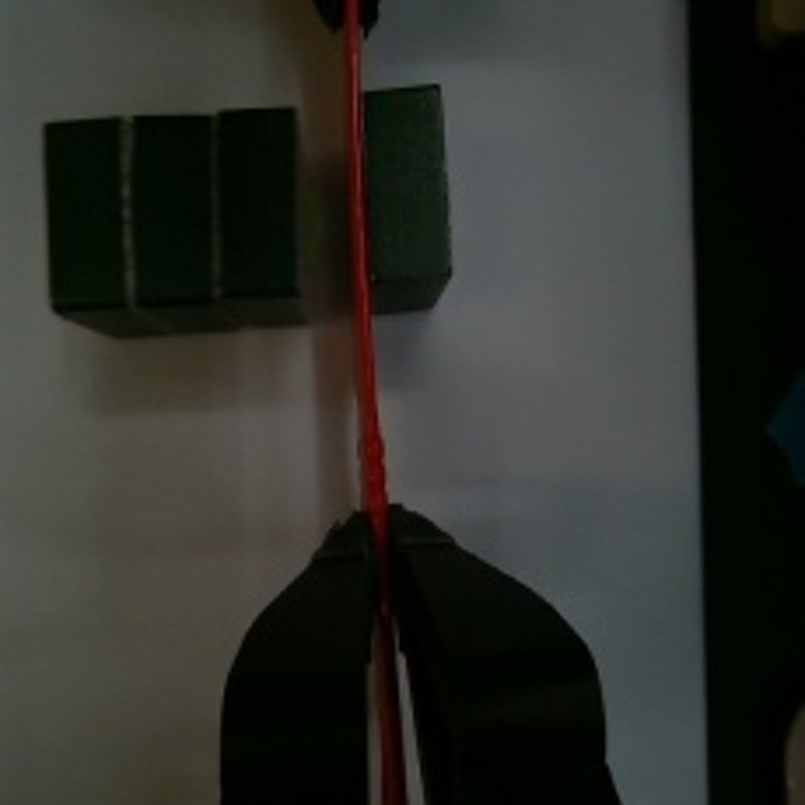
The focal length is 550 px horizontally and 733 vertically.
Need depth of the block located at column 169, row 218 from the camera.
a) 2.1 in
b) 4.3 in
b
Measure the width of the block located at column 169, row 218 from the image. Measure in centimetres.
1.5 cm.
